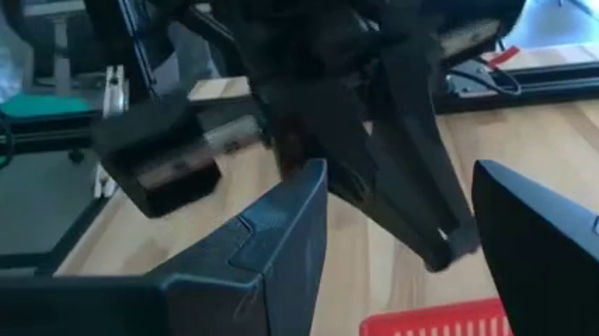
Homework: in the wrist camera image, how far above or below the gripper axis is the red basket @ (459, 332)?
15.7 centimetres down

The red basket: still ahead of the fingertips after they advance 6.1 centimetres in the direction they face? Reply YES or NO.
YES

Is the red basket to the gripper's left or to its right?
Right

